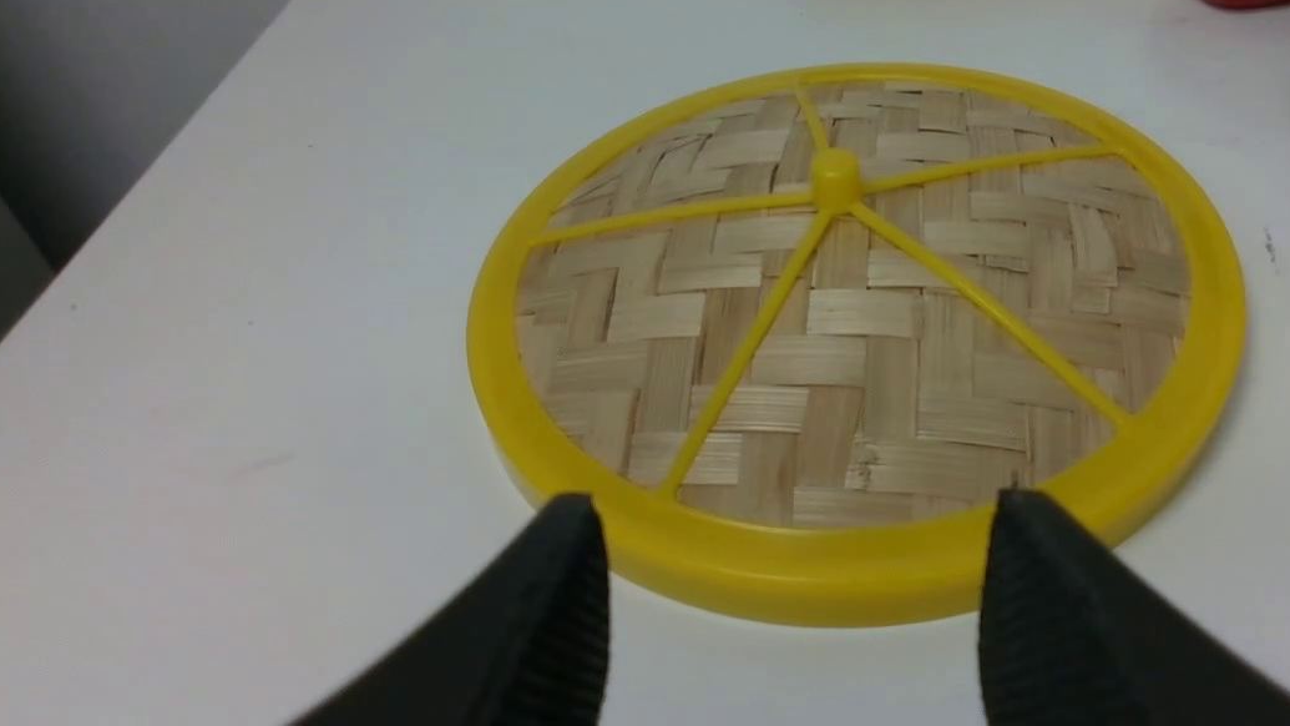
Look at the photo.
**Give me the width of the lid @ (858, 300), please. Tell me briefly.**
The width across the lid @ (858, 300) works out to 20.2 centimeters.

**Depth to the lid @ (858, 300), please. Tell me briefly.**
In camera coordinates, the lid @ (858, 300) has a depth of 29.6 centimeters.

